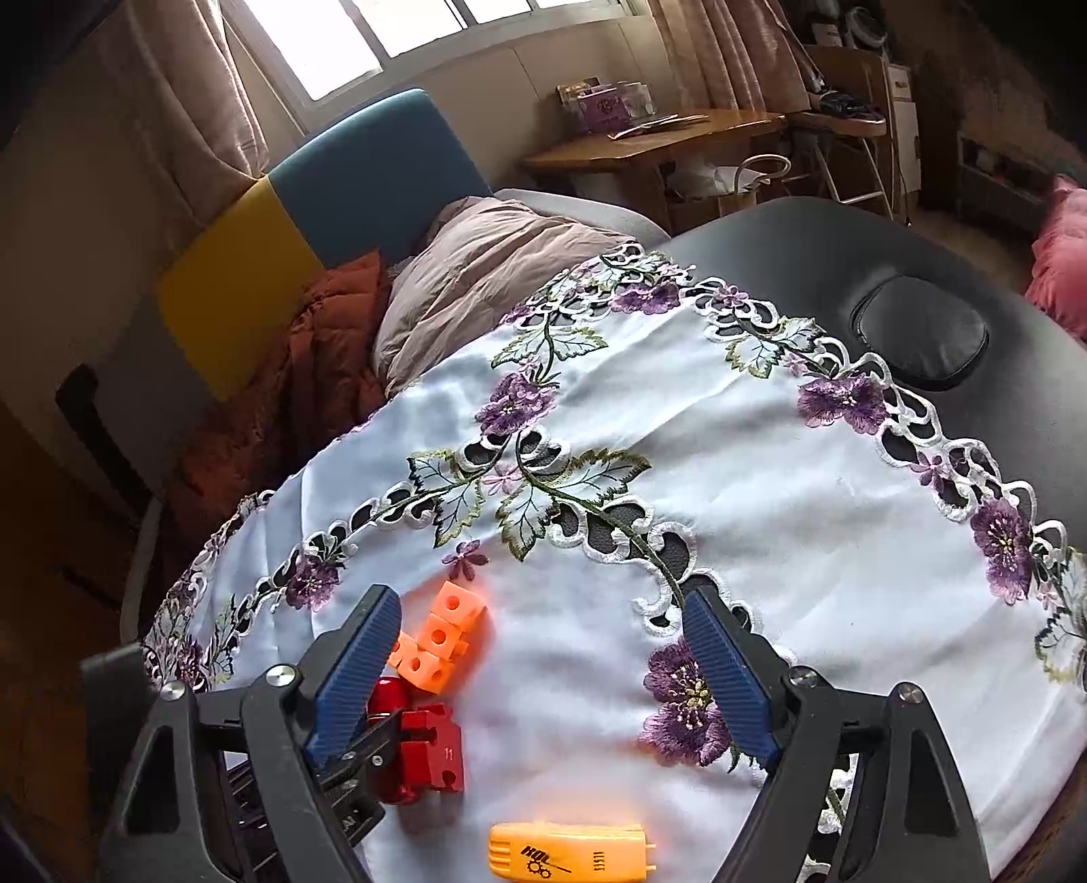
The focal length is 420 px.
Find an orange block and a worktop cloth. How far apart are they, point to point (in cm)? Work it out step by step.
Orange block: at (458, 605), depth ~ 21.3 cm
Worktop cloth: at (647, 433), depth ~ 24.6 cm
Offset in the image plane ~ 14.3 cm
Depth offset = 24.6 - 21.3 = 3.3 cm
Distance = sqrt(offset in the image plane**2 + depth offset**2) = sqrt(14.3**2 + 3.3**2) = 14.7 cm
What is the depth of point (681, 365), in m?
0.268
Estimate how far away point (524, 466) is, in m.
0.271
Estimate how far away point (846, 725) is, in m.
0.054
